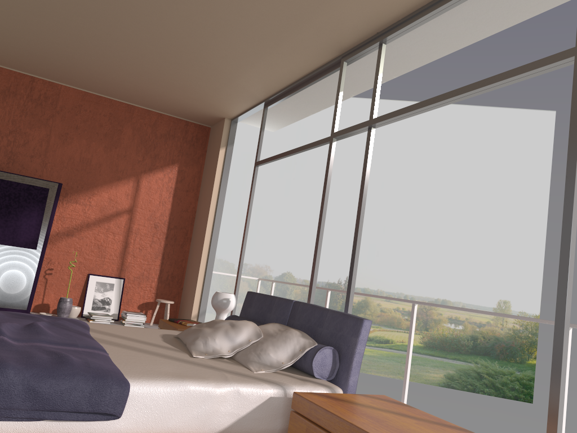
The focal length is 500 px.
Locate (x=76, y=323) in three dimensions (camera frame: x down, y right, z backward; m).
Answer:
(0.73, -1.45, -3.41)

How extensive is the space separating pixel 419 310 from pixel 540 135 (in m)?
9.49

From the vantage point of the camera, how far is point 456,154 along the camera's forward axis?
900 inches

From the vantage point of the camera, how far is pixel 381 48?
4.04 metres

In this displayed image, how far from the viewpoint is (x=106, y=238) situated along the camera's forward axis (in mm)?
6558

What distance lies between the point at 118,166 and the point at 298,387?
16.3 feet

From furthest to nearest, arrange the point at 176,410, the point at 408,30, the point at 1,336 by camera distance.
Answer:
the point at 408,30 → the point at 1,336 → the point at 176,410

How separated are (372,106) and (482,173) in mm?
20207

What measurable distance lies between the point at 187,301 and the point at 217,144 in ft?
7.14

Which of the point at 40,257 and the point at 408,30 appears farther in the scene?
the point at 40,257

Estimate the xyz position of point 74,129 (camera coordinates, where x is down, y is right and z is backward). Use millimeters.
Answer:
(-1121, -2760, -6434)

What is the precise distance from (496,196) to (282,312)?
20802 millimetres

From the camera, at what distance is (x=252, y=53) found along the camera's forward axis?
4740mm

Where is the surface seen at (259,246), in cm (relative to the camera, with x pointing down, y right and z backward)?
(142, -139, -2393)

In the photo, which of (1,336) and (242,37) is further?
(242,37)

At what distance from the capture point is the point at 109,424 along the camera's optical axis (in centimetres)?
209

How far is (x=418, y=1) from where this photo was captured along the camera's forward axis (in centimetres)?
353

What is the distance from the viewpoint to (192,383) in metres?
2.28

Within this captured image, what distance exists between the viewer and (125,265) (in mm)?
6652

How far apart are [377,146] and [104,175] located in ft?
60.7

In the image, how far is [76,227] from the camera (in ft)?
21.0

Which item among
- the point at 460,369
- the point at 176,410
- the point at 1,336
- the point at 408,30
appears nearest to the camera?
the point at 176,410

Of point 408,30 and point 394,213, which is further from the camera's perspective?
point 394,213
